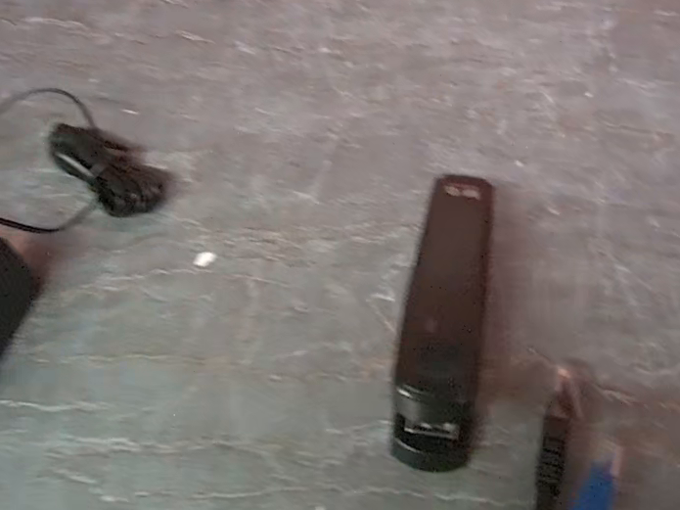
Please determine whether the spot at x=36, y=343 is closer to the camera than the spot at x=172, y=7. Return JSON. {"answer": true}
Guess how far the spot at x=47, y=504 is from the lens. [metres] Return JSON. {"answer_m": 0.255}
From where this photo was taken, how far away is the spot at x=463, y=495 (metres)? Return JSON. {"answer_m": 0.237}
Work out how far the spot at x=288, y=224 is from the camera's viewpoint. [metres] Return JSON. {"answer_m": 0.305}
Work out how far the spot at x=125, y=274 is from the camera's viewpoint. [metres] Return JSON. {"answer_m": 0.300}
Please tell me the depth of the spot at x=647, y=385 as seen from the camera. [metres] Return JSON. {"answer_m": 0.247}
